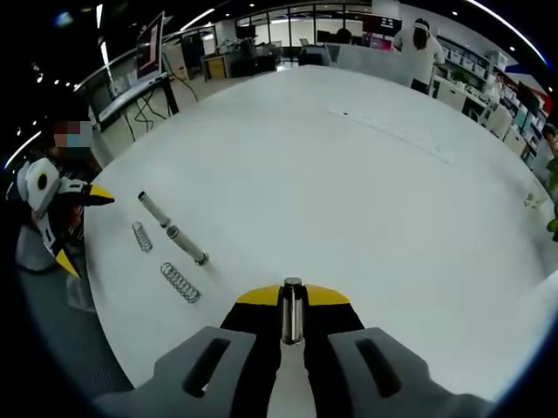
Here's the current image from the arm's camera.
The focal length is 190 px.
the spot at pixel [252, 139]/the spot at pixel [255, 239] closer to camera	the spot at pixel [255, 239]
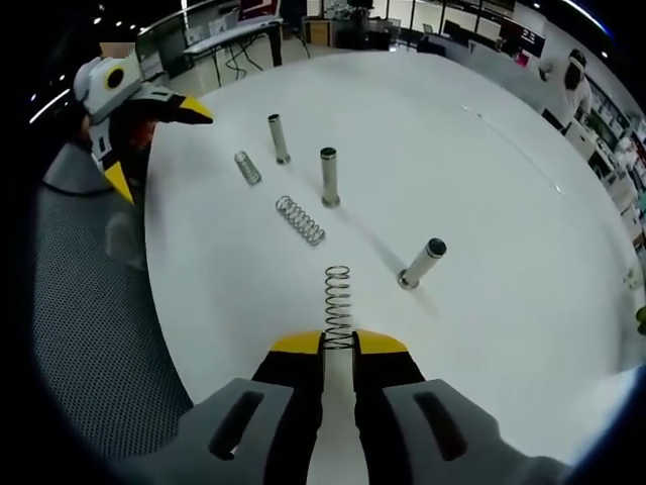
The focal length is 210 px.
the spot at pixel [440, 149]/the spot at pixel [344, 357] closer to camera	the spot at pixel [344, 357]
